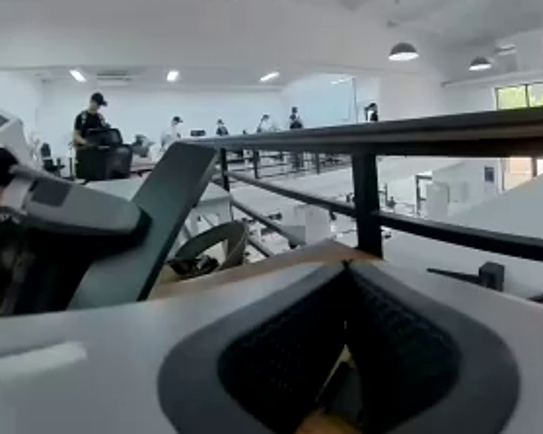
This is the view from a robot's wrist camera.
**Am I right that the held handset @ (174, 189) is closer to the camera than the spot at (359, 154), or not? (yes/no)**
Yes.

